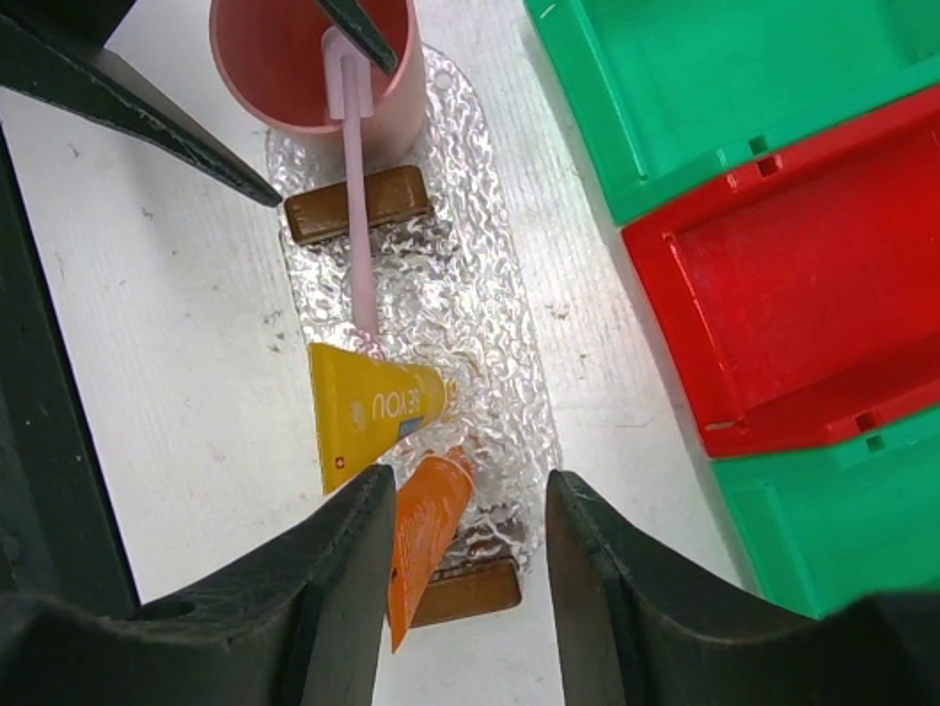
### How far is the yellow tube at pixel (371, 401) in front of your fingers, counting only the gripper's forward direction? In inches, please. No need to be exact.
I'd say 3 inches.

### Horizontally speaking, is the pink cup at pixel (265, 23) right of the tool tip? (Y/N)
N.

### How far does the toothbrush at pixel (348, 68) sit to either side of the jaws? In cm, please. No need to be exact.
4 centimetres to the left.

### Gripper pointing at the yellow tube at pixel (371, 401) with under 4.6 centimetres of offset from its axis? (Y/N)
N.

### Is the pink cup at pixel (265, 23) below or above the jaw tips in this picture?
The pink cup at pixel (265, 23) appears above the jaw tips in the picture.

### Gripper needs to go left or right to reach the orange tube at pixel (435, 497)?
Left.

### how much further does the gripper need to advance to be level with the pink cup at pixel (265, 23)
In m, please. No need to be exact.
Approx. 0.23 metres.

